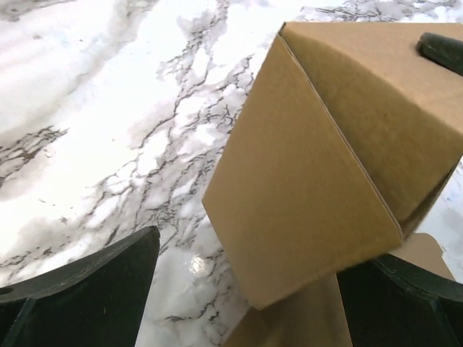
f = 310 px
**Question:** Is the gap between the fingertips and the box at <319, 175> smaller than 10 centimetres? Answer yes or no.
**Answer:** yes

